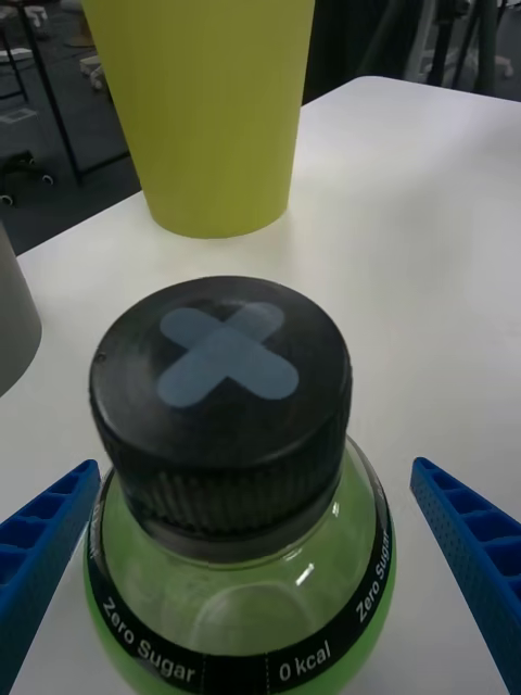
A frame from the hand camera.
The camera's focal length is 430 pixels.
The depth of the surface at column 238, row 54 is 31.3 centimeters.
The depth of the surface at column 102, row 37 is 32.3 centimeters.
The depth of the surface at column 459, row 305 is 36.2 centimeters.
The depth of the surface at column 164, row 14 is 28.6 centimeters.
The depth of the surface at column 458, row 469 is 25.9 centimeters.
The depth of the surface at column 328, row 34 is 142.8 centimeters.
